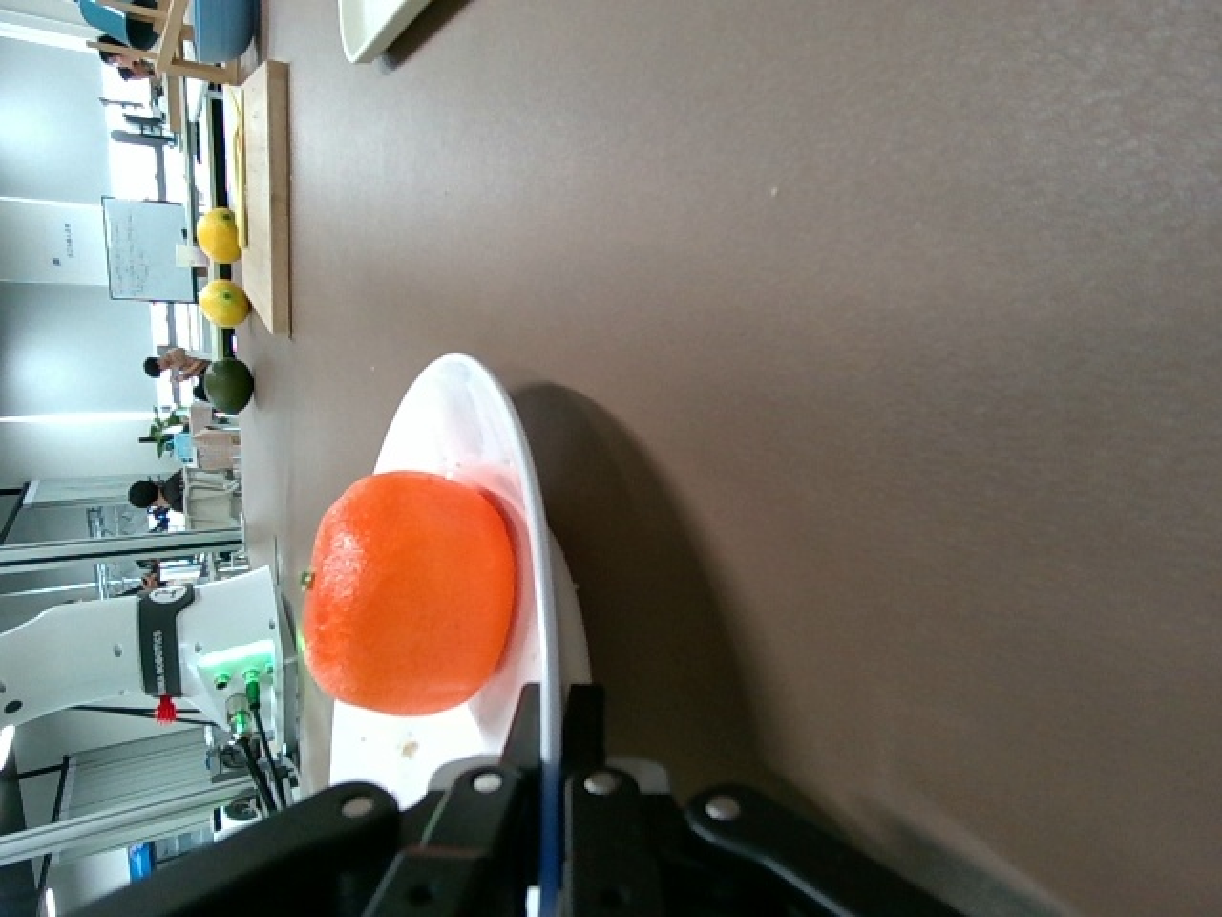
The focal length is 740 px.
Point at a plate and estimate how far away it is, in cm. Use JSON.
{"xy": [371, 33], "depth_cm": 33.2}
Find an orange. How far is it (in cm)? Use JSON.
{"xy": [409, 583], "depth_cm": 18.8}
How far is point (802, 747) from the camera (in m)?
0.134
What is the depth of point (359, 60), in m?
0.348
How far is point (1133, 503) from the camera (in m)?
0.085
